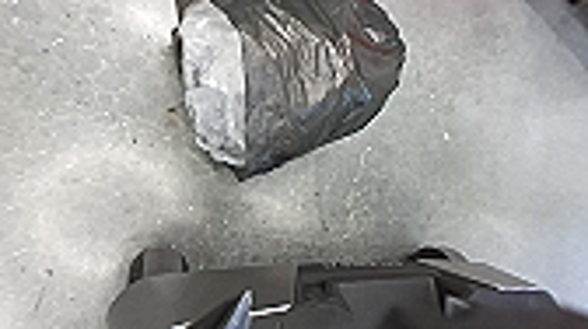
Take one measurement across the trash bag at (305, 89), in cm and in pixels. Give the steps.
Actual span ≈ 33.3 cm
Edge pixels: (183, 89), (393, 89)
Span in pixels = 393 - 183 = 210 px
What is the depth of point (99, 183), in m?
0.507
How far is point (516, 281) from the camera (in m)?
0.519
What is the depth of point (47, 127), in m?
0.481
